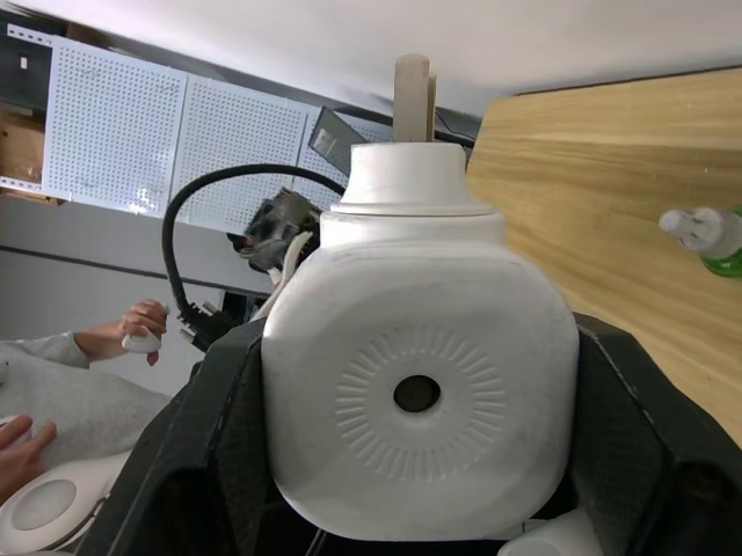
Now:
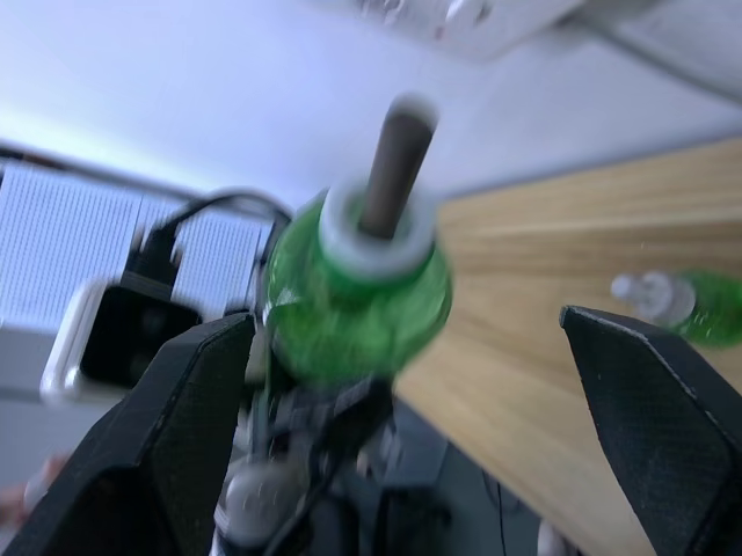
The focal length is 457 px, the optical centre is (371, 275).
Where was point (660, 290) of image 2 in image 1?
[710, 225]
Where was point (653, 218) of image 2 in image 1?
[724, 143]
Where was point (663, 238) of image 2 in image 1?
[730, 165]
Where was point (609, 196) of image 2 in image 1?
[681, 114]
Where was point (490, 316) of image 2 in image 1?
[537, 225]
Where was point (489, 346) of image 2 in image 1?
[532, 254]
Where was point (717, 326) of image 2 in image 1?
out of view
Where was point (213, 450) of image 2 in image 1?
on the gripper
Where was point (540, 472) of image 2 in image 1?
hidden
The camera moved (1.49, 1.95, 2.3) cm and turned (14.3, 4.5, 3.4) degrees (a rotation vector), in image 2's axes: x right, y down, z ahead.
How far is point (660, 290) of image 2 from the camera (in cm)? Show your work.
In image 1: (710, 225)
Lens distortion: small
Corrected for the turn = (710, 225) rotated by (-14.3, -4.5, -3.4) degrees = (657, 321)
Parallax in y = 321 - 290 = 31 px
Pixels from centre = 321 - 275 = 46 px
Depth = (focal length · move down - pixels from centre · move ahead) / parallax = (457 · 1.95 - 46 · 2.3) / 31 = (891.15 - 105.8) / 31 = 785.35 / 31 = 25.3 cm
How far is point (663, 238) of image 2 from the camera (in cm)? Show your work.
In image 1: (730, 165)
Lens distortion: small
Corrected for the turn = (730, 165) rotated by (-14.3, -4.5, -3.4) degrees = (662, 266)
Parallax in y = 266 - 238 = 28 px
Pixels from centre = 266 - 275 = -9 px
Depth = (focal length · move down - pixels from centre · move ahead) / parallax = (457 · 1.95 - (-9) · 2.3) / 28 = (891.15 - (-20.7)) / 28 = 911.85 / 28 = 32.6 cm
